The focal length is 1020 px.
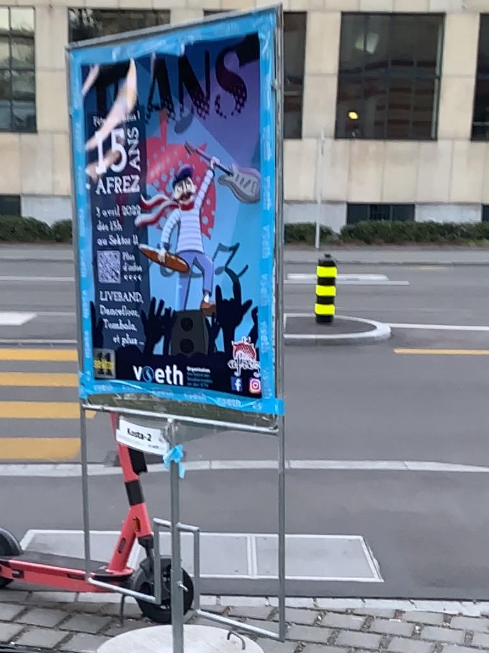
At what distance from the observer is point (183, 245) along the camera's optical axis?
11.2 feet

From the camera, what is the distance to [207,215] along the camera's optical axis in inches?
131

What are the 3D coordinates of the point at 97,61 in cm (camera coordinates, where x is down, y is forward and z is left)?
(-92, 358, 51)

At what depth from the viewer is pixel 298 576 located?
4.64 m

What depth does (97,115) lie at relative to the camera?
11.8ft

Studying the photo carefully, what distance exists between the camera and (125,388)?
3.62 metres

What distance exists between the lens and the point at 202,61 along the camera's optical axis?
3286mm

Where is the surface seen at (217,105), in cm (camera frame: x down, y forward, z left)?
(-70, 327, 9)

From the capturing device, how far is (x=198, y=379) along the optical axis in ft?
11.2

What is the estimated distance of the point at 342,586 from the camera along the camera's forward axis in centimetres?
454

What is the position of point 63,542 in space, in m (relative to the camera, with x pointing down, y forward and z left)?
(0.98, 4.55, 0.82)

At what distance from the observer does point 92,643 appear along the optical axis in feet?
12.5
